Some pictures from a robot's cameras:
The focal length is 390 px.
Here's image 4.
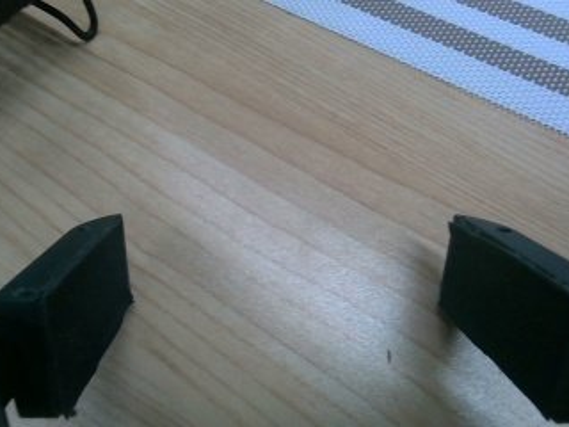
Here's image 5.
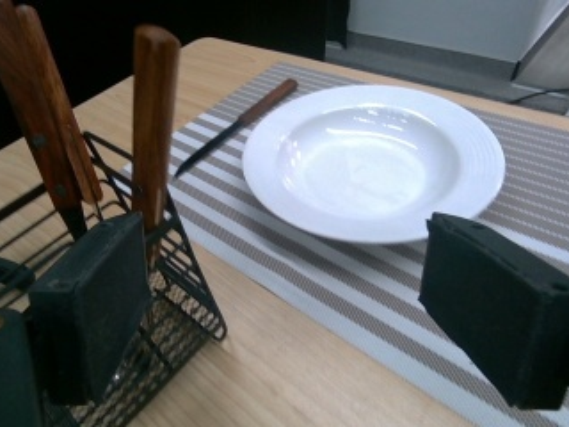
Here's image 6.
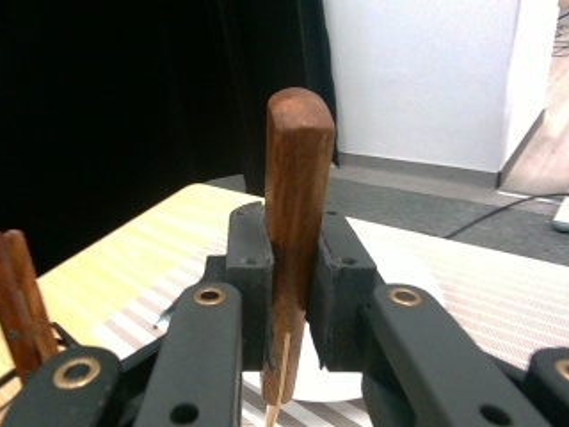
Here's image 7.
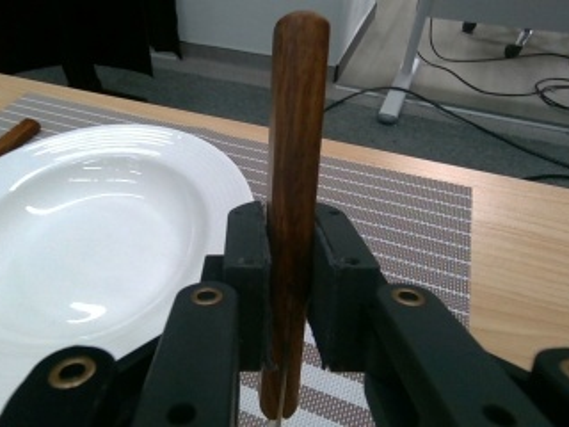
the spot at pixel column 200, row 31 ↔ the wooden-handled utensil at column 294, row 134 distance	192.1cm
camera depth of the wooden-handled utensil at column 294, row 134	7.6cm
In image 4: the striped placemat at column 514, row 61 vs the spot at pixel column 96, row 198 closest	the spot at pixel column 96, row 198
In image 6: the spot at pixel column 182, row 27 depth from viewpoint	143.4cm
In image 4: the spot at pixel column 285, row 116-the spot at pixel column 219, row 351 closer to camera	the spot at pixel column 219, row 351
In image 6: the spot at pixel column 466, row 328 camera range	36.0cm
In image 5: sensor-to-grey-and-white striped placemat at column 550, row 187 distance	33.7cm
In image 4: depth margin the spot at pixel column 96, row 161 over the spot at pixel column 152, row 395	2.4cm
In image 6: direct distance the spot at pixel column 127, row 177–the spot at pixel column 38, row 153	31.9cm
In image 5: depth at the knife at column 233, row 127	43.4cm
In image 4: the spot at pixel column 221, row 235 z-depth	10.9cm
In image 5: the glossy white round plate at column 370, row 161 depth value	37.0cm
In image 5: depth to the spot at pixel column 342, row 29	195.8cm
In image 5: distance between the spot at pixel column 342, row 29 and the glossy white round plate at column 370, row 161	182.3cm
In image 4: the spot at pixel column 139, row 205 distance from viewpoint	11.1cm
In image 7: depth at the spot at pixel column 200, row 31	176.1cm
